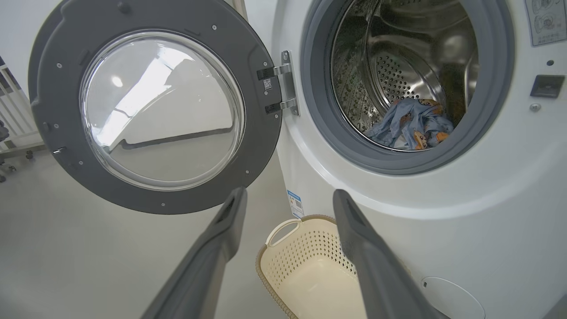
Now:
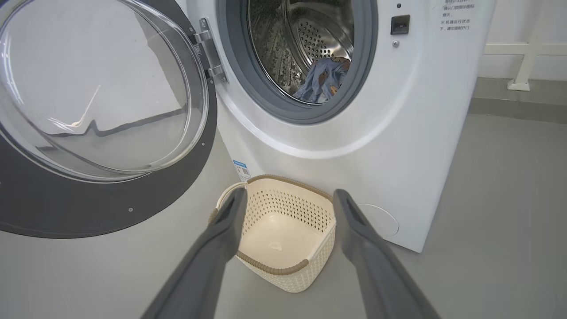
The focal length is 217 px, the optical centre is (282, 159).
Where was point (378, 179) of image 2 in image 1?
[473, 258]
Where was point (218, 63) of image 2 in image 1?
[292, 96]
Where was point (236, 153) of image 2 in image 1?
[290, 183]
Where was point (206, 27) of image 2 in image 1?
[287, 60]
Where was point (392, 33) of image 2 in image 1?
[533, 94]
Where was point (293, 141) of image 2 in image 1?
[362, 188]
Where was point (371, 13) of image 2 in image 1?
[505, 65]
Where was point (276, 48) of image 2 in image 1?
[350, 81]
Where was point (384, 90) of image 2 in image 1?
[505, 157]
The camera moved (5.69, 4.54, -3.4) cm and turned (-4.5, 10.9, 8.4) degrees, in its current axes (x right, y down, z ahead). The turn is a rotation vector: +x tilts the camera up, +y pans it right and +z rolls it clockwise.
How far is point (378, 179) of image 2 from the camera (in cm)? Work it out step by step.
In image 1: (473, 258)
Lens distortion: too large to triangulate
Depth ≈ 40.4 cm
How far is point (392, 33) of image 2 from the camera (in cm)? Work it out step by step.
In image 1: (533, 94)
Lens distortion: too large to triangulate
Depth ≈ 27.7 cm
